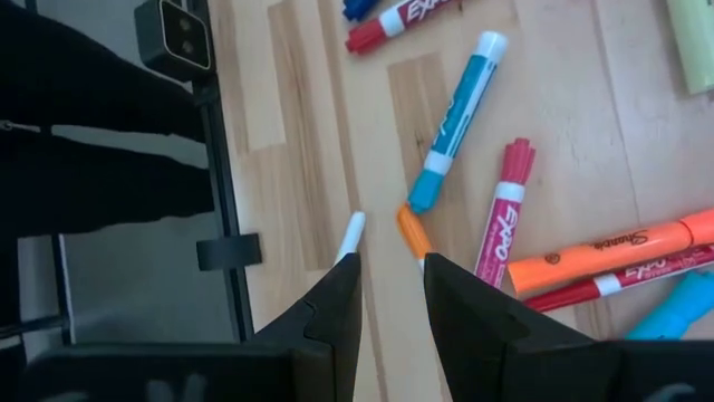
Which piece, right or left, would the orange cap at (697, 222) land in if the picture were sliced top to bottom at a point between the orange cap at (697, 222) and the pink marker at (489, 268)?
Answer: right
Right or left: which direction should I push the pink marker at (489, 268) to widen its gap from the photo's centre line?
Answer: right
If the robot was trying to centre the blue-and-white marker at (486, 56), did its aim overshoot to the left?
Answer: yes
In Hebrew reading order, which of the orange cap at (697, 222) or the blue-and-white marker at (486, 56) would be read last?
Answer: the blue-and-white marker
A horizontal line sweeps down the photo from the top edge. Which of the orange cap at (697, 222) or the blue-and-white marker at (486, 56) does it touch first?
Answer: the blue-and-white marker
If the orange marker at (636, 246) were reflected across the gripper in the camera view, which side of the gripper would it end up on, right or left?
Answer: left
